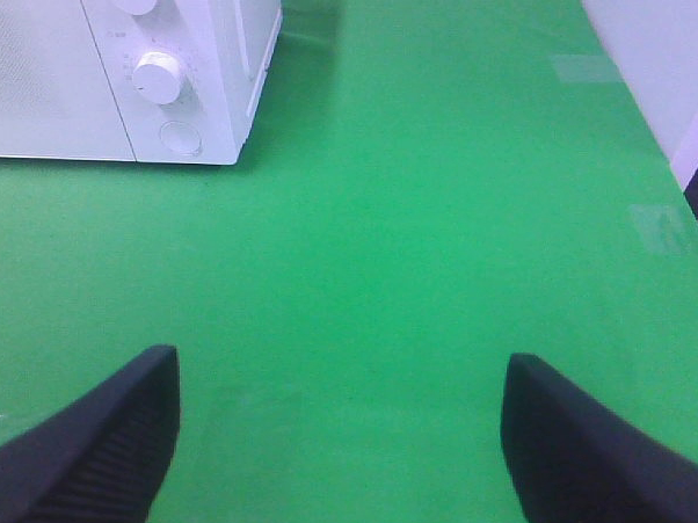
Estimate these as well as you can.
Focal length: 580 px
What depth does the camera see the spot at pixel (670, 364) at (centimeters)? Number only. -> 40.8
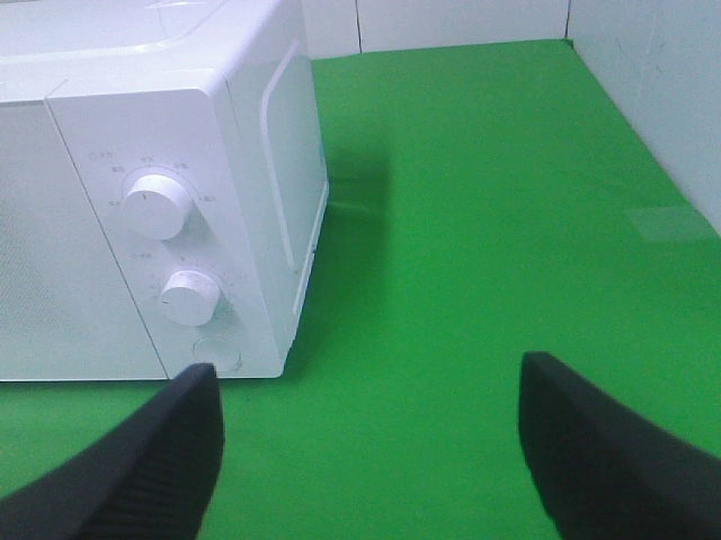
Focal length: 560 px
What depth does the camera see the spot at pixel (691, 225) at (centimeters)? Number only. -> 57.3
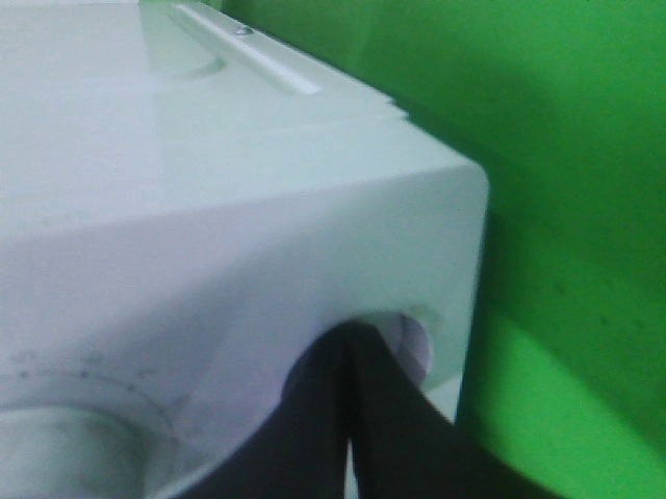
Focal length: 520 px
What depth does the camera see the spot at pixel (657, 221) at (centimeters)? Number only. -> 9.2
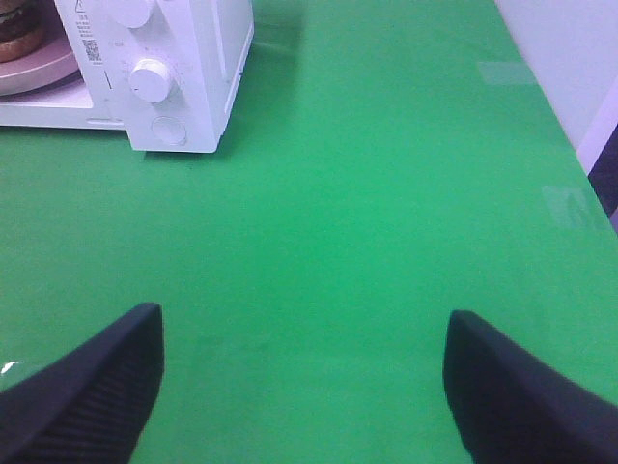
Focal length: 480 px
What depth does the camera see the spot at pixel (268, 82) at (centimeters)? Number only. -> 64.3
